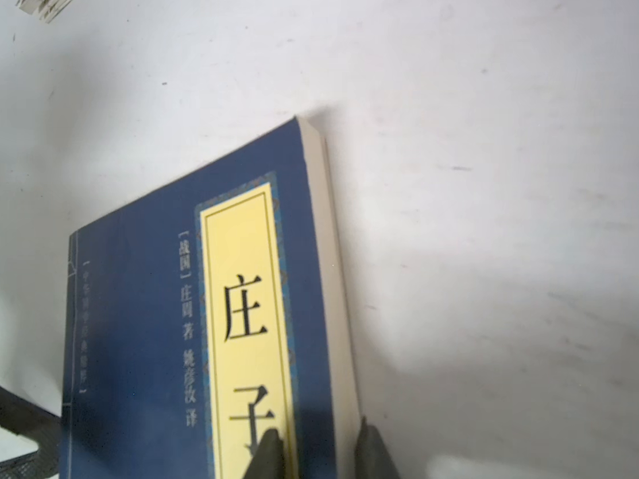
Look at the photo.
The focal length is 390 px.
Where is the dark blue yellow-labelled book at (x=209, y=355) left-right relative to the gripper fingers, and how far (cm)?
Left 2.8 centimetres
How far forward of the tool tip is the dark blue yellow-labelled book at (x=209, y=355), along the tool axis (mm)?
About 17 millimetres
